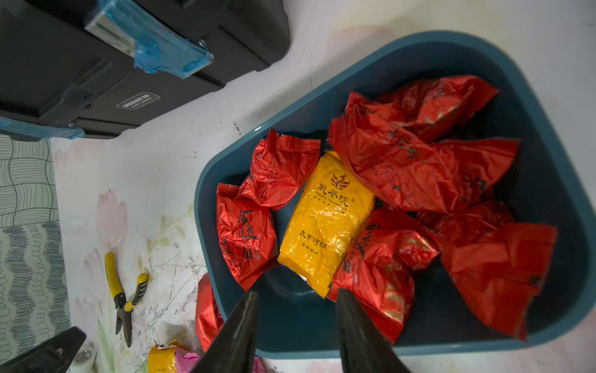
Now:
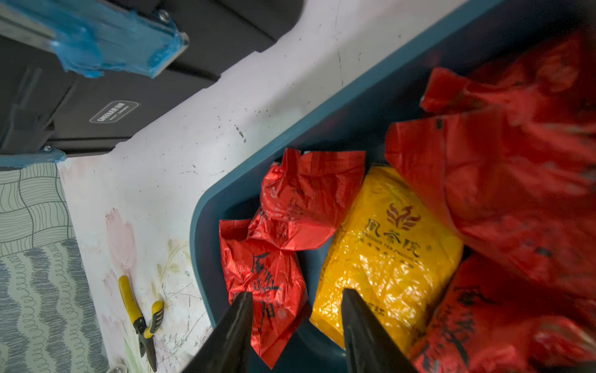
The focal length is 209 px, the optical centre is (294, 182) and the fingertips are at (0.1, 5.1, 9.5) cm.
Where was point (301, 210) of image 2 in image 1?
[276, 170]
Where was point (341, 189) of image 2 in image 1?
[304, 162]
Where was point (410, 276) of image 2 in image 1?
[342, 219]
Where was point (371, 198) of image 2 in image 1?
[322, 171]
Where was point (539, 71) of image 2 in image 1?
[403, 99]
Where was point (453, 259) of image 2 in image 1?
[367, 207]
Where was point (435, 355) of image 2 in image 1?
[349, 258]
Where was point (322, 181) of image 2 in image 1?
[292, 155]
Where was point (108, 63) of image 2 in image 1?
[159, 66]
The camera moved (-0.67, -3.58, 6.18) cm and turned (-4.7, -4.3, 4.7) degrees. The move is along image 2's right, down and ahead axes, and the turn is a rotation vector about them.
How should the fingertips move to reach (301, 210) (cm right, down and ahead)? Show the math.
In image 1: (276, 170)
Lens distortion: small
Corrected for the turn = (276, 170) rotated by (4.7, 4.3, -4.7) degrees = (290, 154)
Disparity in y = 154 - 210 = -56 px
Pixels from centre = 154 - 182 = -28 px
Depth = (focal length × move down - pixels from centre × move ahead) / disparity = (209 × (-3.58) - (-28) × 6.18) / (-56) = (-748.22 - (-173.04)) / (-56) = -575.18 / (-56) = 10.3 cm
Right of the camera = (x - centre x) × depth / focal length = (301 - 294) × 10.3 / 209 = 0.3 cm
Down from the camera = (y - centre y) × depth / focal length = (210 - 182) × 10.3 / 209 = 1.4 cm
Offset = (right, down, depth) - fingertips = (0.3, 1.4, 10.3) - (0.1, 5.1, 9.5) = (0.2, -3.7, 0.8) cm
If I closed now, would that point be between the fingertips? no
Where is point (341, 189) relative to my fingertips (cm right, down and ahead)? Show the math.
In image 1: (304, 162)
Lens distortion: small
Corrected for the turn = (304, 162) rotated by (4.7, 4.3, -4.7) degrees = (318, 143)
Disparity in y = 143 - 189 = -46 px
Pixels from centre = 143 - 182 = -39 px
Depth = (focal length × move down - pixels from centre × move ahead) / disparity = (209 × (-3.58) - (-39) × 6.18) / (-46) = (-748.22 - (-241.02)) / (-46) = -507.2 / (-46) = 11.0 cm
Right of the camera = (x - centre x) × depth / focal length = (341 - 294) × 11.0 / 209 = 2.5 cm
Down from the camera = (y - centre y) × depth / focal length = (189 - 182) × 11.0 / 209 = 0.4 cm
Offset = (right, down, depth) - fingertips = (2.5, 0.4, 11.0) - (0.1, 5.1, 9.5) = (2.4, -4.7, 1.5) cm
If I closed now, would that point be between the fingertips? no
